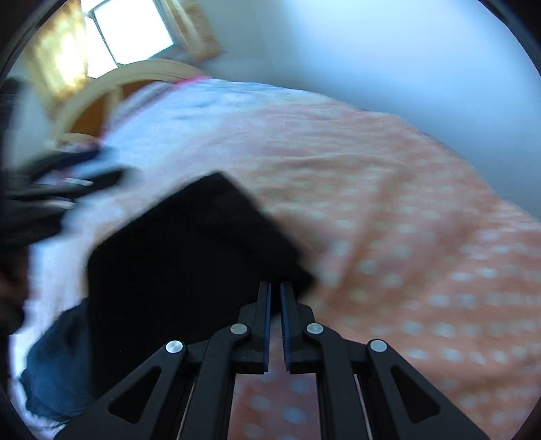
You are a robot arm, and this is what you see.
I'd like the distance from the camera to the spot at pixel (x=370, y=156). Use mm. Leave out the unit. 185
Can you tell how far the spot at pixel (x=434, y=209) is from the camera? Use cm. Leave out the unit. 12.9
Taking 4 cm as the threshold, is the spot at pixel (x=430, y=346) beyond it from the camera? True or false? true
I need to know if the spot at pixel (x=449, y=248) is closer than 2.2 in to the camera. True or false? false
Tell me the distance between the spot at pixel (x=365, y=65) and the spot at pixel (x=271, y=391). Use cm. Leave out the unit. 135.2
